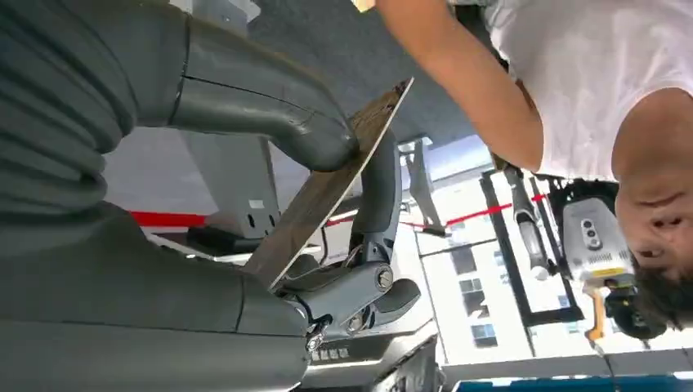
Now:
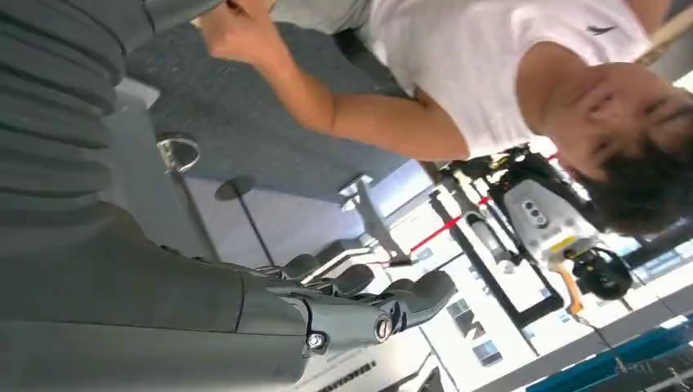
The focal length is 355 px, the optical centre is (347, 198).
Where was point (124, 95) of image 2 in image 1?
[228, 4]
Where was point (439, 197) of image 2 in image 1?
[492, 177]
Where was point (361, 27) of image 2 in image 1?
[487, 6]
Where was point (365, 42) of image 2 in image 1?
[486, 23]
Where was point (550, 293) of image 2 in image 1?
[569, 304]
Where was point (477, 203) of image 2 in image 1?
[531, 200]
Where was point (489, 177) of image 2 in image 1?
[556, 182]
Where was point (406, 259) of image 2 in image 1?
[441, 230]
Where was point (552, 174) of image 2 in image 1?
hidden
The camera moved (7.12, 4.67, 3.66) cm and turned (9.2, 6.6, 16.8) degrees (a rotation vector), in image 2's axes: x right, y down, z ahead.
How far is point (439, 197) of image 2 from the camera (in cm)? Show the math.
Same point in image 1: (492, 177)
Lens distortion: small
Corrected for the turn = (492, 177) rotated by (-9.2, -6.6, -16.8) degrees = (443, 200)
Shift in x = 443 − 439 = 4 px, too small to triangulate
Depth ≈ 521.9 cm
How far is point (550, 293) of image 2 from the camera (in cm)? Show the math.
Same point in image 1: (569, 304)
Lens distortion: small
Corrected for the turn = (569, 304) rotated by (-9.2, -6.6, -16.8) degrees = (553, 296)
Shift in x = 553 − 550 = 3 px, too small to triangulate
Depth ≈ 452.4 cm
